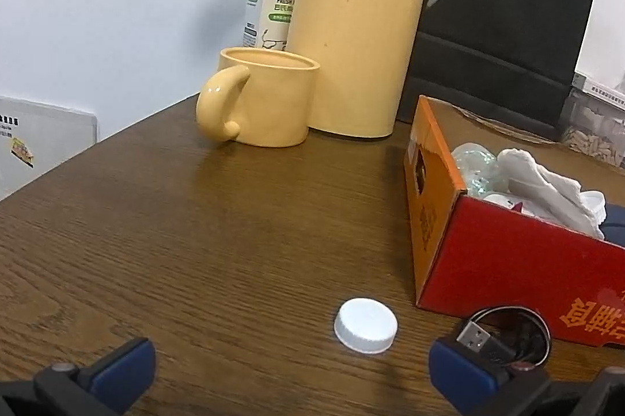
From the camera's view, does putting your hand on the left side of the white lid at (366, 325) and pushing move the white lid toward the yellow mug?
=> no
If a vertical crop line were drawn between the yellow mug and the white lid, which side, right or left, should you keep to retain the white lid?
=> right
Going from the top of the image toward the bottom, which do you get to later: the yellow mug or the white lid?
=> the white lid
Is a small cleared corner of the counter enough for the white lid if it's enough for the yellow mug?
=> yes
If the two were slid sideways, each keeping its distance from the camera, until they overlapped in the picture, which of the yellow mug or the white lid would be on top?
=> the white lid
Trimming the picture strip by strip from its bottom, does the yellow mug survive longer than the white lid?
=> yes
